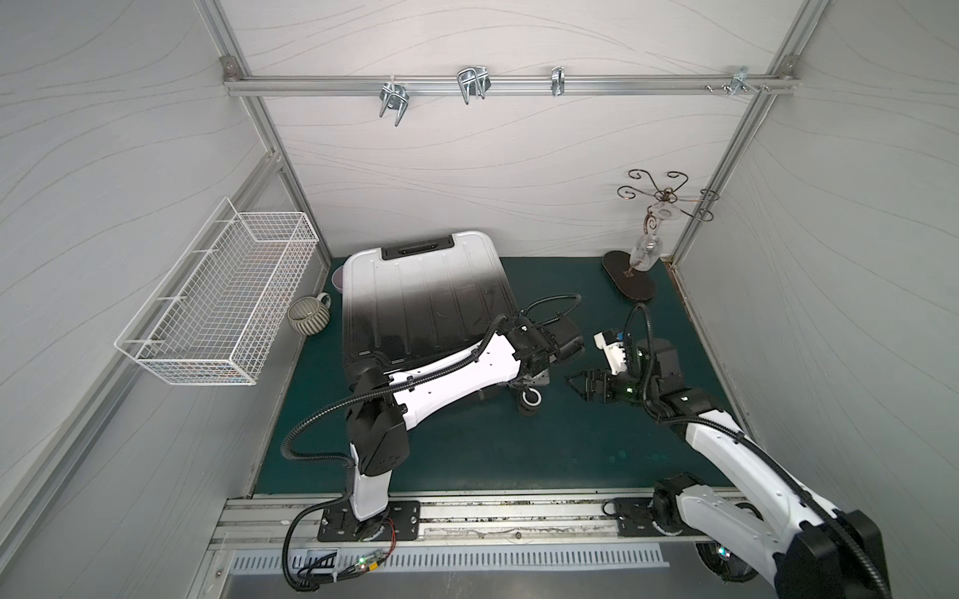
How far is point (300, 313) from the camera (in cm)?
106.5
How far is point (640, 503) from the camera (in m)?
0.77
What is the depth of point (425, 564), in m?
0.71
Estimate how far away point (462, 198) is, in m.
1.10
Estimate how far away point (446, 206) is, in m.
1.11
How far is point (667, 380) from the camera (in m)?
0.63
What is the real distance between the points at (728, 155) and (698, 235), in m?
0.27
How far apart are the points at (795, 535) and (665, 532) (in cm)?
38.2
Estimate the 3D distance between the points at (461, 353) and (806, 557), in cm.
45.3
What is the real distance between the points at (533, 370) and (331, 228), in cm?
90.1
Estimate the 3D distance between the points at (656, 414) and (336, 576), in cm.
64.5
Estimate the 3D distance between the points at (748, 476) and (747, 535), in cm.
10.3
